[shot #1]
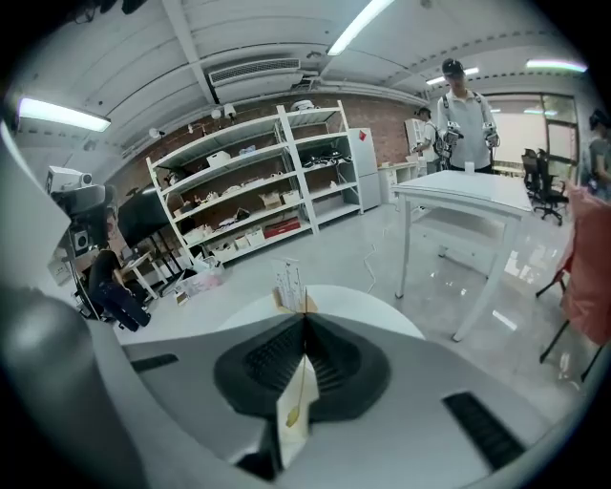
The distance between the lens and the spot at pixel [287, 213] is 2.7 metres.
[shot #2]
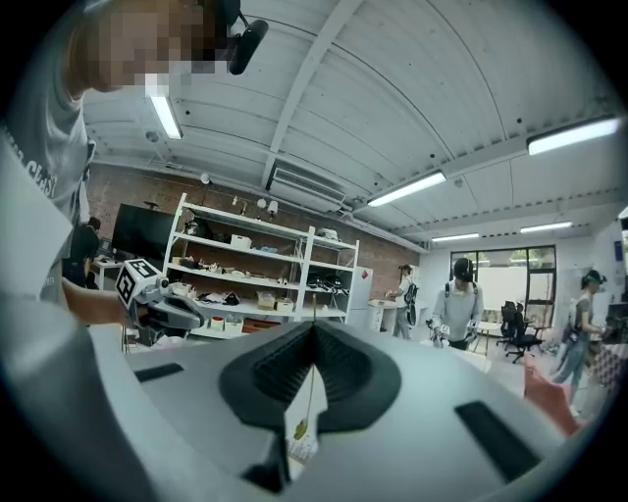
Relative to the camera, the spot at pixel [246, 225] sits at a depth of 2.2 metres.
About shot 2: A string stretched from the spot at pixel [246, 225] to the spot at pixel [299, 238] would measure 0.9 metres.
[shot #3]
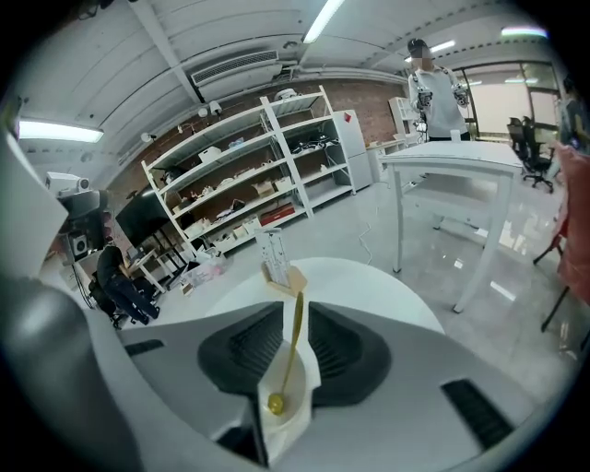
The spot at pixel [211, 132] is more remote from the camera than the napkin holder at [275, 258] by 1.3 metres.
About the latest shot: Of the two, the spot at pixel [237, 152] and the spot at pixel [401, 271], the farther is the spot at pixel [237, 152].
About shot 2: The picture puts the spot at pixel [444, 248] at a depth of 4.2 metres.
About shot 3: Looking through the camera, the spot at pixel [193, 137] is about 1.4 metres away.
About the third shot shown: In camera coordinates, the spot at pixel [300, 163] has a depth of 2.5 metres.
